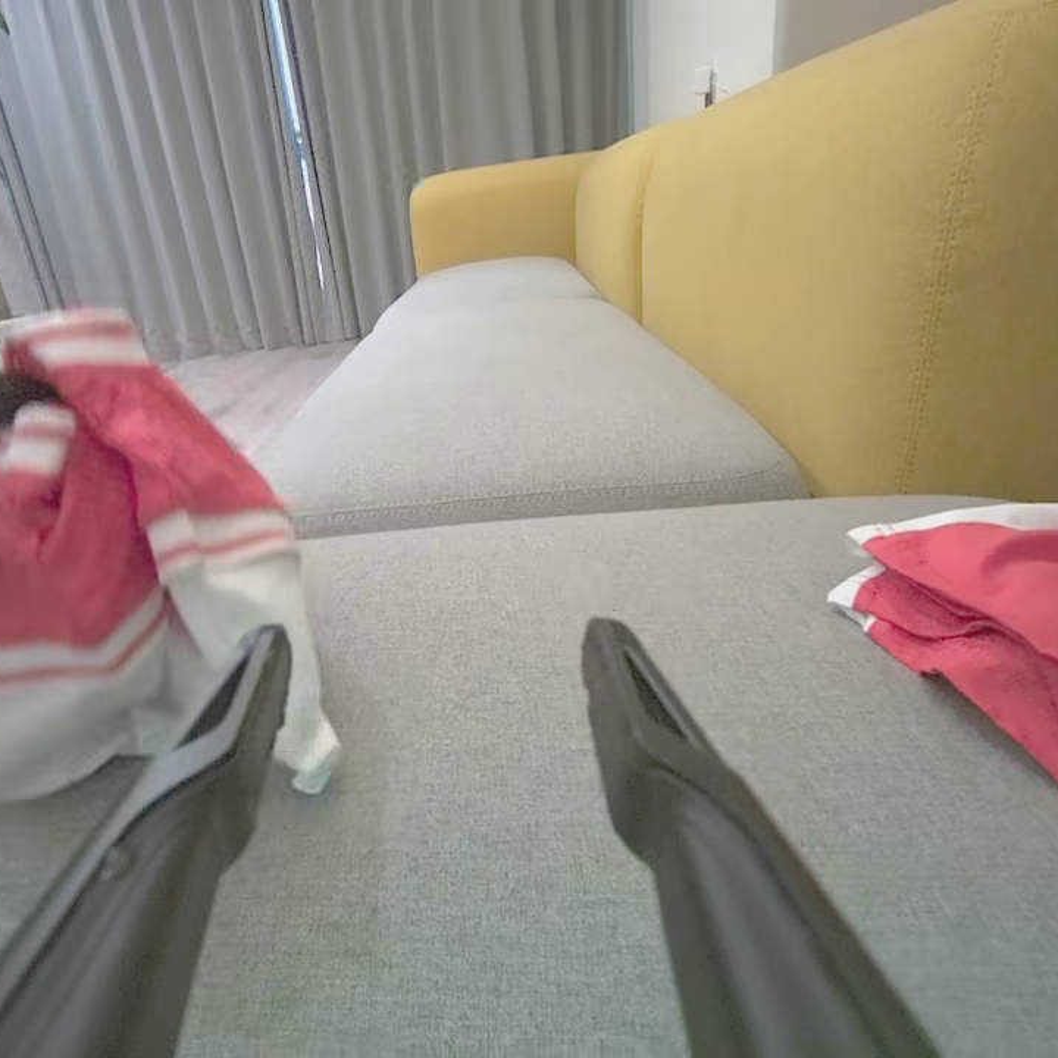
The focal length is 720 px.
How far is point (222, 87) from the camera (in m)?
3.310
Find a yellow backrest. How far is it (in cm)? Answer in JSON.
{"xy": [995, 225], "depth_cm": 47.4}
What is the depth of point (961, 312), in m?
0.505
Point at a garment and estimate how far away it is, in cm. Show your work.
Position in the image: (81, 534)
Endpoints: (85, 311), (96, 767)
Span in pixels = √((96 − 85)² + (767 − 311)²) = 456 px
Real span ≈ 16.8 cm
Depth = focal length × real span / span in pixels = 720 × 16.8 / 456 = 26.5 cm
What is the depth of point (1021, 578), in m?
0.272
